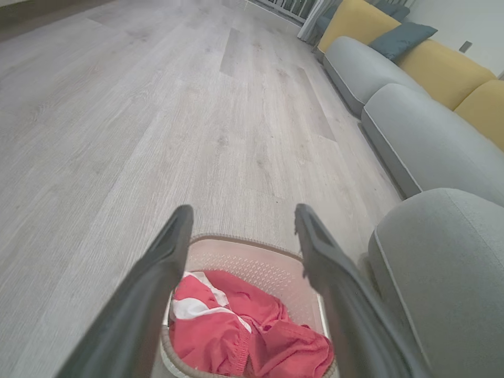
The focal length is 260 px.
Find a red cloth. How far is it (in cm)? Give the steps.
Location: (233, 329)
Edges: (174, 318), (316, 332)
Apparent size = √((316 - 174)² + (332 - 318)²) = 143 px
Real size ≈ 24.1 cm
Depth = focal length × real size / apparent size = 260 × 24.1 / 143 = 43.8 cm
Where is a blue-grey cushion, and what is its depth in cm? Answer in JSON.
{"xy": [398, 40], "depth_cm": 245.5}
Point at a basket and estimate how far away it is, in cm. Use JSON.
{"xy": [265, 265], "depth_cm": 56.4}
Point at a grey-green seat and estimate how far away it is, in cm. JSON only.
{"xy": [482, 274], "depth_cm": 48.8}
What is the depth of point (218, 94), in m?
1.319
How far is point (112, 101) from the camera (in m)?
0.928
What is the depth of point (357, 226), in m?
0.976
